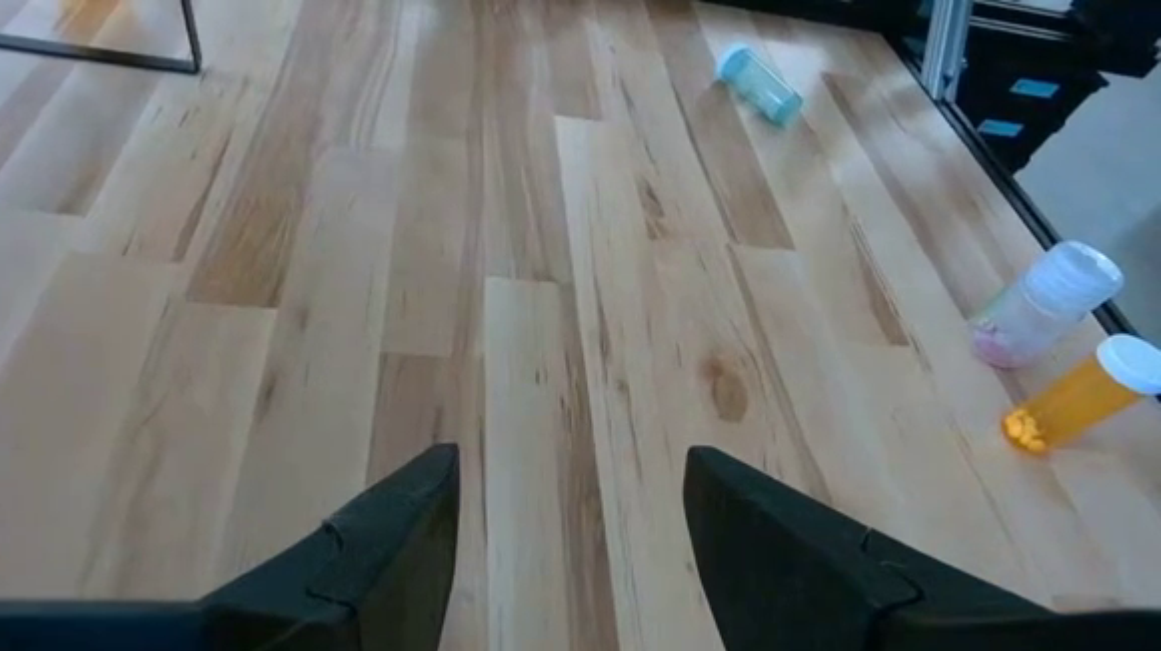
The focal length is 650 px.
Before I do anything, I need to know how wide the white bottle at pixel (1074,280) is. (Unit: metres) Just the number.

0.031

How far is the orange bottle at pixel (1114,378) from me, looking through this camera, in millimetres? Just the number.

261

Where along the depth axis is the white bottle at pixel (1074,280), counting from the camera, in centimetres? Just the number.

29.2

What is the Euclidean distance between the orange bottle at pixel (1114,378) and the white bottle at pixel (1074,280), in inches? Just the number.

2.2

